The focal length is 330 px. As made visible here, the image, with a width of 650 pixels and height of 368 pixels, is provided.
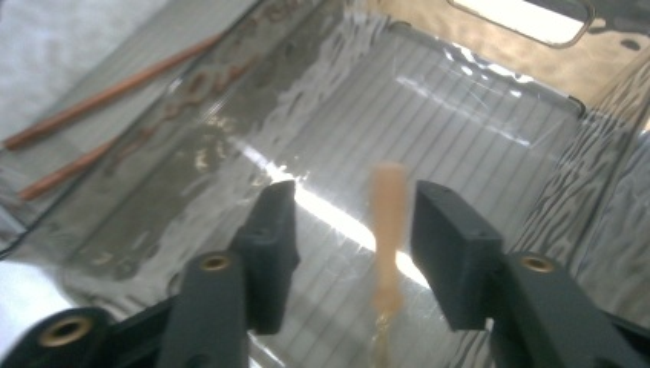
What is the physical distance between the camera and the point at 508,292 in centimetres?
6.5

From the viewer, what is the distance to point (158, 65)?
259 millimetres

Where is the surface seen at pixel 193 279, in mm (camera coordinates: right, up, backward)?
(-26, -19, -66)

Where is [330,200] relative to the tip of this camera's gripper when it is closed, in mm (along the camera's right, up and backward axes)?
(-5, -3, -97)

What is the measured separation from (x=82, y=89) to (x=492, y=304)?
12.27 inches

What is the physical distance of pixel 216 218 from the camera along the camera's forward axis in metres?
0.208

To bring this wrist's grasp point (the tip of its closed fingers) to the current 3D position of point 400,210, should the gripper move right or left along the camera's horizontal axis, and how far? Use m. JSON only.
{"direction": "right", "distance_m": 0.038}

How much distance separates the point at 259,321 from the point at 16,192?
24.6 cm

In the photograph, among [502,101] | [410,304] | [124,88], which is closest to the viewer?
[410,304]

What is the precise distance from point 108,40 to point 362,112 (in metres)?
0.213

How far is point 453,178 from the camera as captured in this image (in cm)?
20.9

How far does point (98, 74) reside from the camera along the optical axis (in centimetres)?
26.5

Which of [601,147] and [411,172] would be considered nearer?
[601,147]

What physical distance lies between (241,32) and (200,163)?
7.1 centimetres

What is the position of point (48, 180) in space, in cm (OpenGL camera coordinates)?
(-18.4, 0.3, -22.0)

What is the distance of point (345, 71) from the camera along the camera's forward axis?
24.4cm

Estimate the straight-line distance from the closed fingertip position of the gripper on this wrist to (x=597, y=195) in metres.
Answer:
0.094

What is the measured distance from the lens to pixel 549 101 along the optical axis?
0.739 ft

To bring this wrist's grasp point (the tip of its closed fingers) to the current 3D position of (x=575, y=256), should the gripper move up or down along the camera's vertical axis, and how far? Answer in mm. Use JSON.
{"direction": "down", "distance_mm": 19}

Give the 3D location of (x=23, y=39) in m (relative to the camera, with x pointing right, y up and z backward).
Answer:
(-0.203, 0.098, -0.224)

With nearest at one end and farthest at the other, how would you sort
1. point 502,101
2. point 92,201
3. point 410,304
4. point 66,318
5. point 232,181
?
1. point 66,318
2. point 92,201
3. point 410,304
4. point 232,181
5. point 502,101

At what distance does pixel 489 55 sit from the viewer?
0.779 ft

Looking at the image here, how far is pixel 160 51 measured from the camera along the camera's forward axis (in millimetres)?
271

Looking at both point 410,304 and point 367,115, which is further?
point 367,115

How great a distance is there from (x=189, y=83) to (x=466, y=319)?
0.151 m

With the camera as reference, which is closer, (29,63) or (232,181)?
(232,181)

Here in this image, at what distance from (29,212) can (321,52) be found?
0.700 feet
